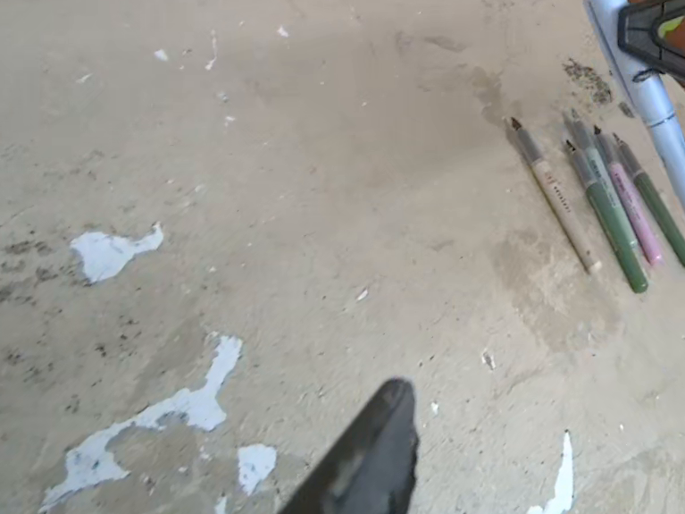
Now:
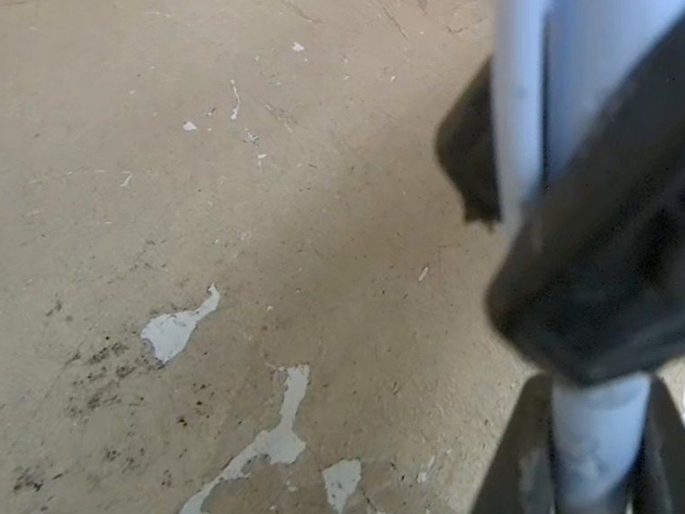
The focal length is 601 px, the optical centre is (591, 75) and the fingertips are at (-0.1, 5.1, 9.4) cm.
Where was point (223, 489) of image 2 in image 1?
[133, 434]
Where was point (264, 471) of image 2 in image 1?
[180, 430]
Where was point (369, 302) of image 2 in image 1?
[309, 302]
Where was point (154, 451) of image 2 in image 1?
[64, 370]
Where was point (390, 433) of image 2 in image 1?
[309, 433]
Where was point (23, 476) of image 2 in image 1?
out of view
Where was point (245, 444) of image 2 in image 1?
[164, 396]
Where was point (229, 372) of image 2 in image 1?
[160, 317]
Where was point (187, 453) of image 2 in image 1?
[100, 384]
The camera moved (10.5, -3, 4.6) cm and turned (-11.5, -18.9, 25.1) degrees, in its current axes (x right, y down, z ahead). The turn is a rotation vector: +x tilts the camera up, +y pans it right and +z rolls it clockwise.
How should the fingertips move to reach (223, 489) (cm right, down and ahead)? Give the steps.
Match in image 1: (133, 434)
Lens distortion: small
Corrected for the turn = (133, 434) rotated by (11.5, 18.9, -25.1) degrees = (536, 341)
Parallax in x = 536 - 223 = 313 px
Pixels from centre = 536 - 591 = -55 px
Depth = (focal length * move right - pixels from centre * move ahead) / parallax = (601 * 10.5 - (-55) * 4.6) / 313 = (6310.5 - (-253)) / 313 = 6563.5 / 313 = 21.0 cm
Right of the camera ~ -12.9 cm
Down from the camera ~ 13.5 cm
Offset = (right, down, depth) - fingertips = (-12.9, 13.5, 21.0) - (-0.1, 5.1, 9.4) = (-12.8, 8.4, 11.6) cm
Between the fingers? no
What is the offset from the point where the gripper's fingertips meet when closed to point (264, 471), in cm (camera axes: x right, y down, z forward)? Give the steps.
Match in image 1: (180, 430)
Lens distortion: small
Corrected for the turn = (180, 430) rotated by (11.5, 18.9, -25.1) degrees = (566, 329)
Parallax in x = 566 - 264 = 302 px
Pixels from centre = 566 - 591 = -25 px
Depth = (focal length * move right - pixels from centre * move ahead) / parallax = (601 * 10.5 - (-25) * 4.6) / 302 = (6310.5 - (-115)) / 302 = 6425.5 / 302 = 21.3 cm
Right of the camera ~ -11.6 cm
Down from the camera ~ 13.1 cm
Offset = (right, down, depth) - fingertips = (-11.6, 13.1, 21.3) - (-0.1, 5.1, 9.4) = (-11.5, 8.0, 11.9) cm
Between the fingers? no
